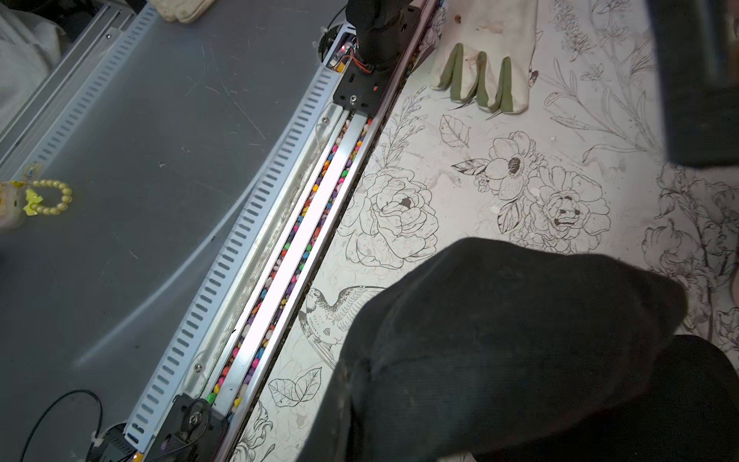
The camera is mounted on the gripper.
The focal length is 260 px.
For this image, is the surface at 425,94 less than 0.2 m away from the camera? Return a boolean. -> false
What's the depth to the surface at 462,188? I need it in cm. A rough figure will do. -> Around 35 cm.
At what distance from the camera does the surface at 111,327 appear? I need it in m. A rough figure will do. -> 0.34 m or so.
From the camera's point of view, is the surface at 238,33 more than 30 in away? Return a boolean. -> false
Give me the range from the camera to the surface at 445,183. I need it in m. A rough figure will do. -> It's roughly 0.36 m from the lens.
